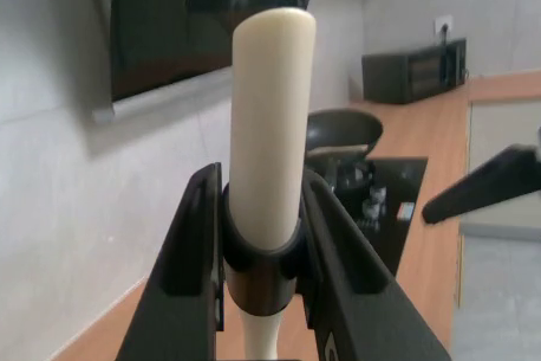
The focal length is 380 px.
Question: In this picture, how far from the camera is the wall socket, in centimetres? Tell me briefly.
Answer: Its depth is about 162 cm.

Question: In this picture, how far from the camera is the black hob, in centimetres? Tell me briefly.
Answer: Its depth is about 91 cm.

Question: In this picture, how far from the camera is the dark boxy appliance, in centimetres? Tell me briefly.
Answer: Its depth is about 150 cm.

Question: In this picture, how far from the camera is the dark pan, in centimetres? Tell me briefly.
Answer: Its depth is about 114 cm.

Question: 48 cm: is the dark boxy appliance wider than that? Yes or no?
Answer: No

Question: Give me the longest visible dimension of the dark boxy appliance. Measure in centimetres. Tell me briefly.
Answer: Roughly 41 cm at its longest.

